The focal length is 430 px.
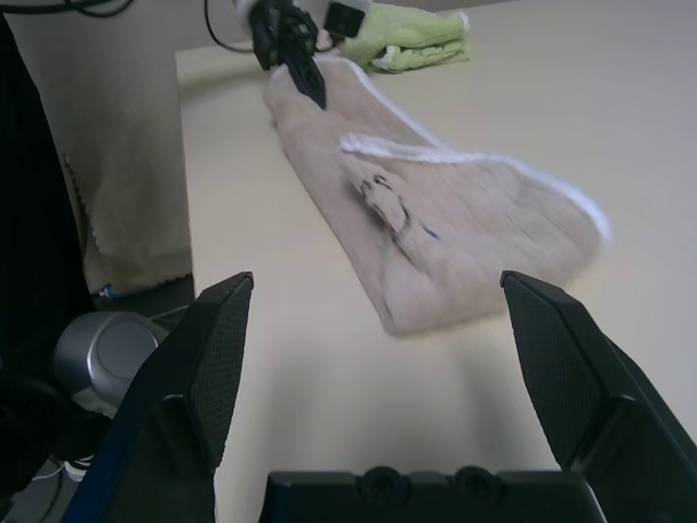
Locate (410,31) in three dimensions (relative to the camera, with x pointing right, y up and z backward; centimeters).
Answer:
(7.8, 26.7, -49.2)

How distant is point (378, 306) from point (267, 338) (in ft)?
0.201

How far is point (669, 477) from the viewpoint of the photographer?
0.066 m

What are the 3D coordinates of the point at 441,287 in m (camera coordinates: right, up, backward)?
(0.050, -0.013, -0.215)

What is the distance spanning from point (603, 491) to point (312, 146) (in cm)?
31.9

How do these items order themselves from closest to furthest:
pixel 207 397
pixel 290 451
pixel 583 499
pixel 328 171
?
pixel 583 499 → pixel 207 397 → pixel 290 451 → pixel 328 171

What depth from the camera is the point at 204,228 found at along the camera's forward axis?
0.306 meters

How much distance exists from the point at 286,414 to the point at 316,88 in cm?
31.1

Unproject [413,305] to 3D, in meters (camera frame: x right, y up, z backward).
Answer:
(0.036, -0.022, -0.217)

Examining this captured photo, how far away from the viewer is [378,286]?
0.241 meters

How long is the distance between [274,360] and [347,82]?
299 mm

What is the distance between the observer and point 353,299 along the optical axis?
0.240m

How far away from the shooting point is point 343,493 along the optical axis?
0.197 feet

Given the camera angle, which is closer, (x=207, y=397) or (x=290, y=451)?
(x=207, y=397)

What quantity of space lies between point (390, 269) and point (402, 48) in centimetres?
37.6

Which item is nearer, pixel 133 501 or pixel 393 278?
pixel 133 501

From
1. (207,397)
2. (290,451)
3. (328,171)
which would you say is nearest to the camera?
(207,397)

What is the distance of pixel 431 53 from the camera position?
19.76 inches

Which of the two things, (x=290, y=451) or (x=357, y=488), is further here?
(x=290, y=451)

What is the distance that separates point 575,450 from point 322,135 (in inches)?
12.71

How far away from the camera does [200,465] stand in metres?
0.089

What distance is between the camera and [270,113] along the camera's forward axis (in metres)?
0.449

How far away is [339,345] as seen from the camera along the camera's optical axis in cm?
21.6
